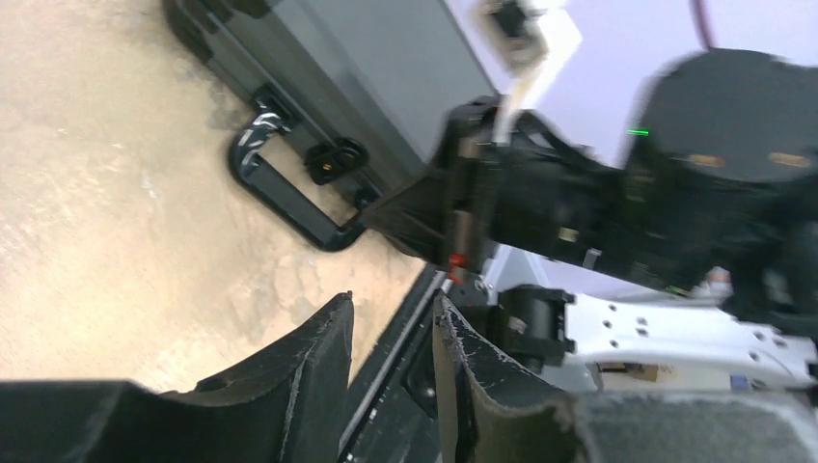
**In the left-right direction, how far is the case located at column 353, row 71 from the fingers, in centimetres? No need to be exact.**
Left: 4 cm.

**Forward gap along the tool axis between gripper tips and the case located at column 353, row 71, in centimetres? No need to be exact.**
21 cm.

